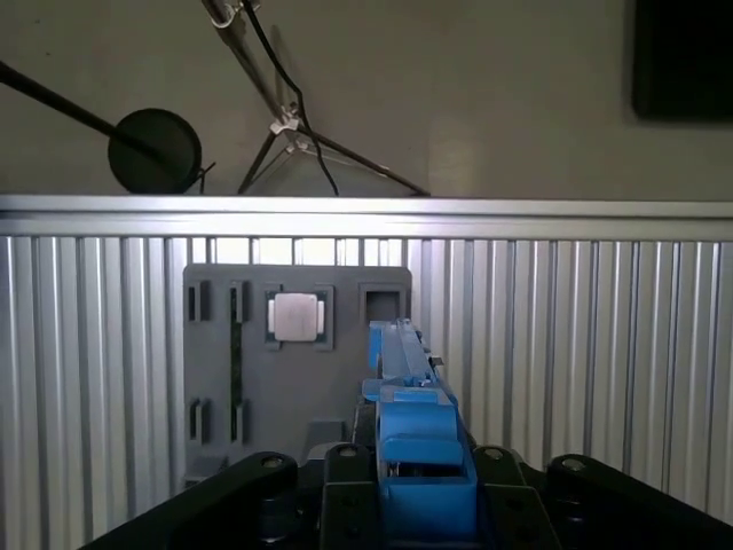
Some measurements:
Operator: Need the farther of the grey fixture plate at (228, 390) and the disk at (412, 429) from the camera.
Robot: The grey fixture plate
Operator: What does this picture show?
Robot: It shows a gripper holding a blue part over a grey plate with a small silver square on it, all above a ridged metal surface.
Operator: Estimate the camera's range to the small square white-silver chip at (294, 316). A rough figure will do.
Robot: 0.40 m
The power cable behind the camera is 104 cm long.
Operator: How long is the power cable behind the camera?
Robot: 104 cm
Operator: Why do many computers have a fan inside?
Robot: A fan moves air through the computer to keep its parts from overheating.
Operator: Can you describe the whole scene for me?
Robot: A black gripper holds a blue part above a grey plate that has slots and a small square silver piece on it. The plate rests on a ridged metal surface. Beyond the metal edge, there is a plain floor with the legs of a stand and a round black base.
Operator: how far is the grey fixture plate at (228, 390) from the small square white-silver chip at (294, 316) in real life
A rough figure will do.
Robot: 0.09 m
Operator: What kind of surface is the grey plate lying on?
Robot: It is lying on a ridged, silver-coloured metal surface.
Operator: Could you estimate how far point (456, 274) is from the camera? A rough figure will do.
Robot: 0.43 m
